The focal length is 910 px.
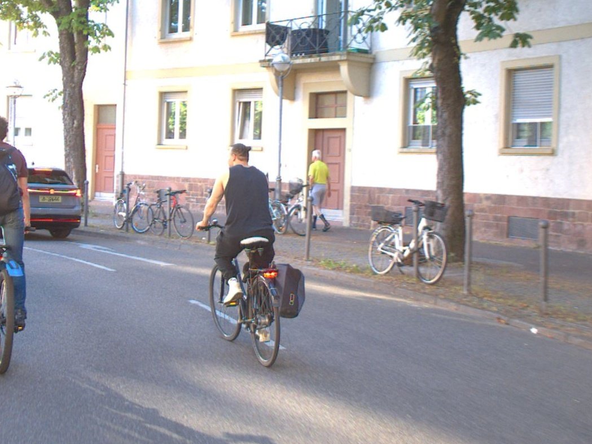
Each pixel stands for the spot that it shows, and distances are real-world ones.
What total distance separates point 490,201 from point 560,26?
12.0 ft

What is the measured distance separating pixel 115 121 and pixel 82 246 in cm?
1384

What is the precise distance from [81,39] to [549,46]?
485 inches

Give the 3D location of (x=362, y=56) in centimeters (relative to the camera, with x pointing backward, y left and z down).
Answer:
(-2125, -154, -370)

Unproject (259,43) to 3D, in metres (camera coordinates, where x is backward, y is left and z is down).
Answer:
(-24.61, 0.99, -4.64)

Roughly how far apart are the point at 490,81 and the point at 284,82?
20.4 feet

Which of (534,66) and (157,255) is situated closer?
(157,255)

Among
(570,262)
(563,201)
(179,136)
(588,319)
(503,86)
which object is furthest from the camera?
(179,136)

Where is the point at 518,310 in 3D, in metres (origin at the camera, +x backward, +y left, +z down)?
(-10.51, -2.51, 0.94)

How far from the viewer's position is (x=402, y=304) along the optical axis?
36.2ft

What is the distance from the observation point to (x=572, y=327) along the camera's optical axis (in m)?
9.53

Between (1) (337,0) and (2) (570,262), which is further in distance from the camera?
(1) (337,0)

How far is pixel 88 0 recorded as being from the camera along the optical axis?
77.2ft

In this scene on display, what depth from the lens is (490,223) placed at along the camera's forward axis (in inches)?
738

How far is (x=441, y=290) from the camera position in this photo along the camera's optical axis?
1205cm

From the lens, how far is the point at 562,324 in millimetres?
9713

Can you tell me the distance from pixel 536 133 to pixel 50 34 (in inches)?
552

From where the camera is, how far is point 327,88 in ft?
74.8

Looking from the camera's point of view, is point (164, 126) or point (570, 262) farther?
point (164, 126)

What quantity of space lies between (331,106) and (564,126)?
23.4 feet

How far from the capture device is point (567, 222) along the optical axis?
17122mm

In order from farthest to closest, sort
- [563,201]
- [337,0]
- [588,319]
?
1. [337,0]
2. [563,201]
3. [588,319]

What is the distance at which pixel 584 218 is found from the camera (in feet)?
55.2
